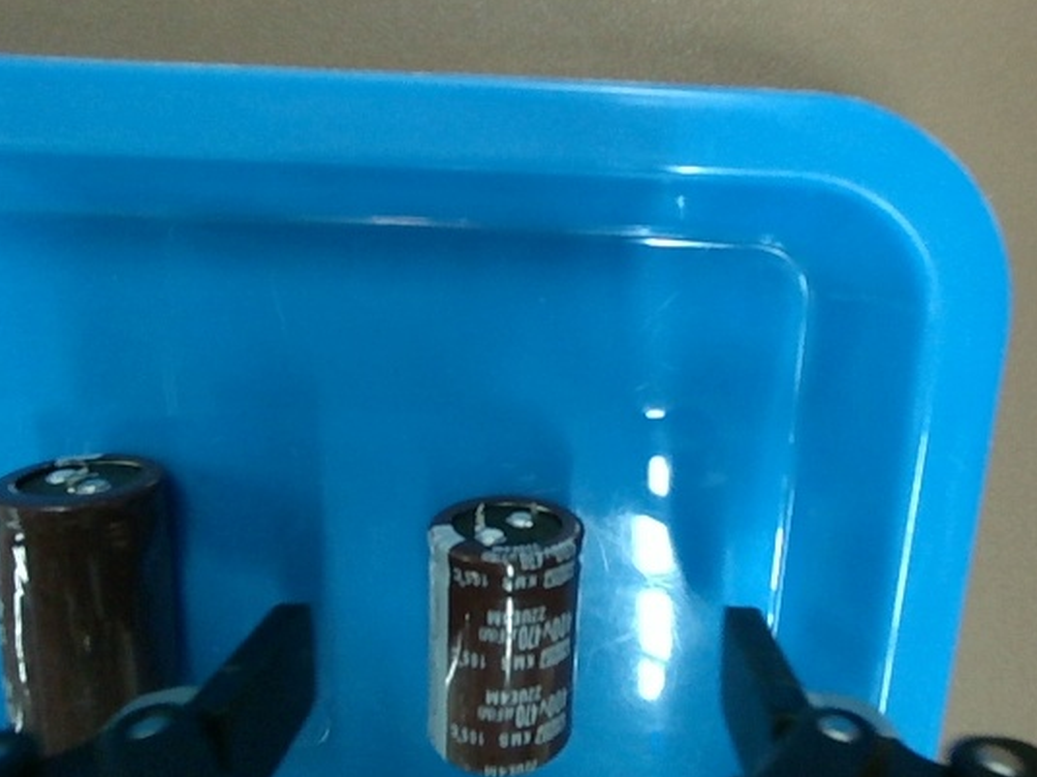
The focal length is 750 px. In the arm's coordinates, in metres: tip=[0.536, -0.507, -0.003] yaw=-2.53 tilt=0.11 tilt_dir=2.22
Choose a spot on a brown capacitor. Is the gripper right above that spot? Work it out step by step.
Brown capacitor: pixel (506, 632)
Going straight down, the gripper lands at: (517, 652)
Error right in the picture ≈ 0.000 m
Error up in the picture ≈ 0.021 m
Picture right, in the arm's axes = (cos(yaw), sin(yaw)) = (cos(-2.53), sin(-2.53)) = (-0.819, -0.574)
Picture up, in the arm's axes = (-sin(yaw), cos(yaw)) = (0.574, -0.819)
Move = error right × picture right + error up × picture up = 0.000 × (-0.819, -0.574) + 0.021 × (0.574, -0.819) = (0.012, -0.017) m
Goal = tip + move = (0.536, -0.507) + (0.012, -0.017) = (0.548, -0.524) m
Length of the move = √(0.012² + (-0.017)²) = 0.021 m
Lined up (within 0.02 m)? 0.021 ≥ 0.02, so no
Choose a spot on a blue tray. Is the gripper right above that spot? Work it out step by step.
Blue tray: pixel (522, 109)
Going straight down, the gripper lands at: (517, 652)
Error right in the picture ≈ 0.006 m
Error up in the picture ≈ 0.111 m
Picture right, in the arm's axes = (cos(yaw), sin(yaw)) = (cos(-2.53), sin(-2.53)) = (-0.819, -0.574)
Picture up, in the arm's axes = (-sin(yaw), cos(yaw)) = (0.574, -0.819)
Move = error right × picture right + error up × picture up = 0.006 × (-0.819, -0.574) + 0.111 × (0.574, -0.819) = (0.059, -0.094) m
Goal = tip + move = (0.536, -0.507) + (0.059, -0.094) = (0.595, -0.601) m
Length of the move = √(0.059² + (-0.094)²) = 0.111 m
Lined up (within 0.02 m)? 0.111 ≥ 0.02, so no
